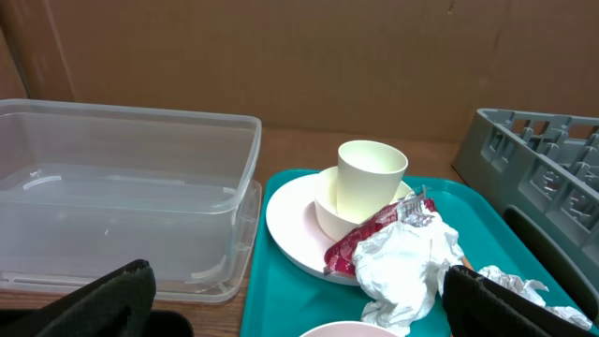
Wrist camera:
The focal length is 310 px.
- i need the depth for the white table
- I don't see any white table in this image.
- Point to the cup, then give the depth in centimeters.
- (372,178), 30.2 cm
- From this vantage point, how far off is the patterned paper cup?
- I can't see the patterned paper cup here.
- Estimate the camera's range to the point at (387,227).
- Around 25.9 cm
